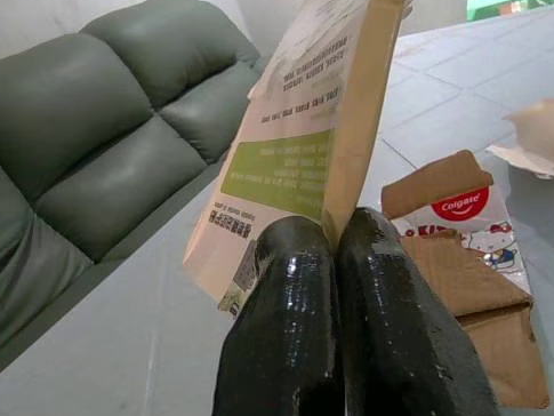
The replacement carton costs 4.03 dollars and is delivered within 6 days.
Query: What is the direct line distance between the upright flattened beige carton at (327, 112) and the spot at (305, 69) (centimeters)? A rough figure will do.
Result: 4 cm
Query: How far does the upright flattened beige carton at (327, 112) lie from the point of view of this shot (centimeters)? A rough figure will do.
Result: 11 cm
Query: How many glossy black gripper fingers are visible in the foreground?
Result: Two
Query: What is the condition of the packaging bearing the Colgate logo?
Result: Torn open
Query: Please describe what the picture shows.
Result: A gripper with two glossy black fingers holds a piece of beige printed packaging above a pale tiled floor, with a dark green-grey sofa to the left and a torn Colgate box to the right.
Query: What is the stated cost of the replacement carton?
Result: 4.03 dollars
